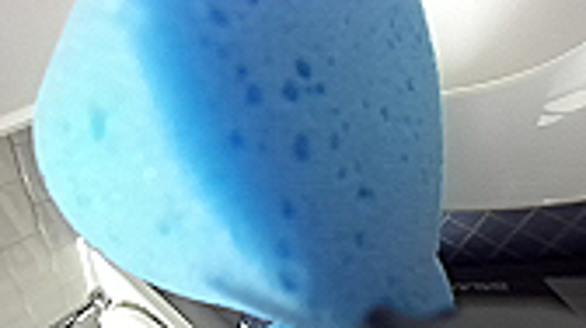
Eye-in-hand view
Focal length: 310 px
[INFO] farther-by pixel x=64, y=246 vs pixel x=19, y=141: 17.2 centimetres
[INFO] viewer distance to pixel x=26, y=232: 67.3 centimetres
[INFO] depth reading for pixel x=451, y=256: 66.8 centimetres
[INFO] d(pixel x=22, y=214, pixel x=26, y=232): 4.8 centimetres
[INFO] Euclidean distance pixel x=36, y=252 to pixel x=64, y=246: 5.9 centimetres
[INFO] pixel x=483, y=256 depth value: 62.6 centimetres
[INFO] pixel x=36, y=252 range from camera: 71.3 centimetres
